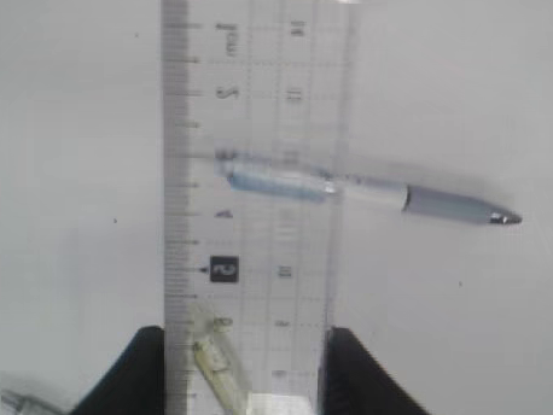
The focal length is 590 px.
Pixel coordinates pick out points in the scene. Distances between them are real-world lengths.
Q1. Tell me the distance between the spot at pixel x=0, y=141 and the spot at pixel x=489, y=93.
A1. 0.218 m.

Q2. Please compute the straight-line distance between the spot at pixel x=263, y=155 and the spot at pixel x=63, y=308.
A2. 0.189 m.

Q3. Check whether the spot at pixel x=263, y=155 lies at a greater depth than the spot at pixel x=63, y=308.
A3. No.

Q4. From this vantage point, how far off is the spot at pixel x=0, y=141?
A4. 0.251 m.

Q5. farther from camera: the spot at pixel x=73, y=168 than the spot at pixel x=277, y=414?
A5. Yes.

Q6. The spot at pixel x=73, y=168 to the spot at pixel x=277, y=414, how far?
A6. 0.175 m.

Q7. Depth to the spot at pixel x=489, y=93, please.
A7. 0.279 m.

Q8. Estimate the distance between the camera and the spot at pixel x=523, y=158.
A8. 0.285 m.

